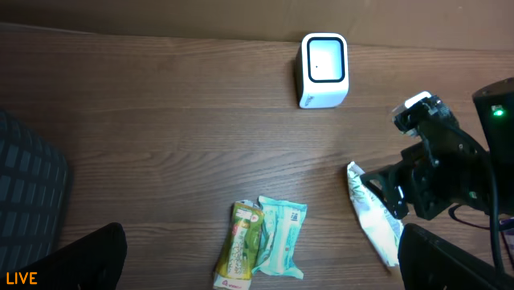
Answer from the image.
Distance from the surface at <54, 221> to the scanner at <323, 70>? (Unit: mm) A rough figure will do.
506 millimetres.
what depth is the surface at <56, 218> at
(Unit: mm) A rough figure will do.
389 millimetres.
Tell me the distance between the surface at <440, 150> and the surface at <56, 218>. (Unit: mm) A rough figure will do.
527 millimetres.
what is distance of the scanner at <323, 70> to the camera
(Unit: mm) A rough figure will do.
485 millimetres.
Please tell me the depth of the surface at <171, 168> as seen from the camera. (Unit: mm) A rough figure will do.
468 millimetres.
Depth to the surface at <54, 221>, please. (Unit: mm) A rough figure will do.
388 millimetres.
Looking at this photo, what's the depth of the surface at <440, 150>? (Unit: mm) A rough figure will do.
285 millimetres.
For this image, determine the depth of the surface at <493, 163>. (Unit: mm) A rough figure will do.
237 millimetres.
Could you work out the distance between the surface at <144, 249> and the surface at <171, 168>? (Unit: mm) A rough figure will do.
140 millimetres.
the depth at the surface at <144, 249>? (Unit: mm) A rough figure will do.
422 millimetres.
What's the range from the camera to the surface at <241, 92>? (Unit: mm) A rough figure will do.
531 millimetres.
